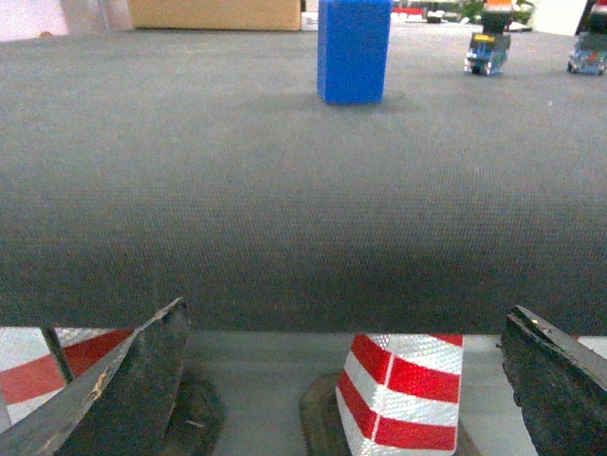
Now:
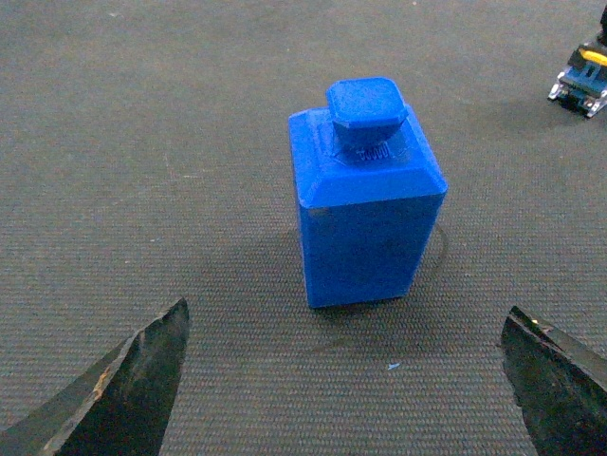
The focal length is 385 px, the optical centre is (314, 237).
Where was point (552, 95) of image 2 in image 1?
[465, 70]
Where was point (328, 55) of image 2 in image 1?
hidden
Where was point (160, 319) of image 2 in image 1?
on the gripper
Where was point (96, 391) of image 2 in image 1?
on the gripper
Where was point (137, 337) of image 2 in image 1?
on the gripper
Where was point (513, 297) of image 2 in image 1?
[442, 107]
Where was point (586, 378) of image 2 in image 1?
on the gripper
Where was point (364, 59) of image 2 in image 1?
hidden
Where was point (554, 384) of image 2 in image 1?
on the gripper
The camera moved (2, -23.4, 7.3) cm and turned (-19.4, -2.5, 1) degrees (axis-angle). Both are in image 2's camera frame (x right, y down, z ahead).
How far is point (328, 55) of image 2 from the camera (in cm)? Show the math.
Match in image 1: hidden, so can't triangulate
Depth by eye ≈ 32.7 cm
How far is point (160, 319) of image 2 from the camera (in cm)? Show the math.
Match in image 1: it moves with the camera, so can't triangulate
Depth by eye ≈ 9.2 cm
